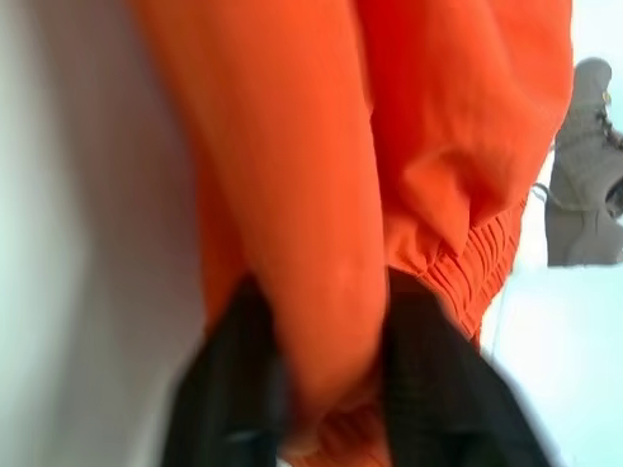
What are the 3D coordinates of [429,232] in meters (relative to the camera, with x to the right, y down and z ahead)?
(0.023, 0.000, 0.101)

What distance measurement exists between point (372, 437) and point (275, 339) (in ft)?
0.093

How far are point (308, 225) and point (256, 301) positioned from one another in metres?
0.014

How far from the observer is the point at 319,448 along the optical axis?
8.3 centimetres

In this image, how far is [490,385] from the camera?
6.7 cm

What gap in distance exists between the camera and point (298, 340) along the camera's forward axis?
68 millimetres

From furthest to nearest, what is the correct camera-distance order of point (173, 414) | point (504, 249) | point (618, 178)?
1. point (618, 178)
2. point (504, 249)
3. point (173, 414)

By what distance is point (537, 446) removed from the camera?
6.5cm

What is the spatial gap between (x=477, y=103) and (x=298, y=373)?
0.055 metres

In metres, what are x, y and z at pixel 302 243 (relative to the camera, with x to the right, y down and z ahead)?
(-0.001, 0.001, 0.064)

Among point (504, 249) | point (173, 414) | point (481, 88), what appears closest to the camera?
point (173, 414)

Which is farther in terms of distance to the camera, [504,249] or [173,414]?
[504,249]

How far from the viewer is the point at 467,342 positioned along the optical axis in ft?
0.223

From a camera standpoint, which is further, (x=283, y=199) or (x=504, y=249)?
(x=504, y=249)

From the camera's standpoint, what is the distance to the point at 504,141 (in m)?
0.095

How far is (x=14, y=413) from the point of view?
0.083 meters

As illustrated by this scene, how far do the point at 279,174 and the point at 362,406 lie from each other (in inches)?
1.55

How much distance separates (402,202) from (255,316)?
0.041 metres

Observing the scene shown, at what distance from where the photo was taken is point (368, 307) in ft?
0.224

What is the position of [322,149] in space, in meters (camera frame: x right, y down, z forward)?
(0.001, -0.010, 0.061)

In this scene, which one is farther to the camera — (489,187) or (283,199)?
(489,187)

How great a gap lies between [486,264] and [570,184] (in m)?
0.401

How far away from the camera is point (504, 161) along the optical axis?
98mm
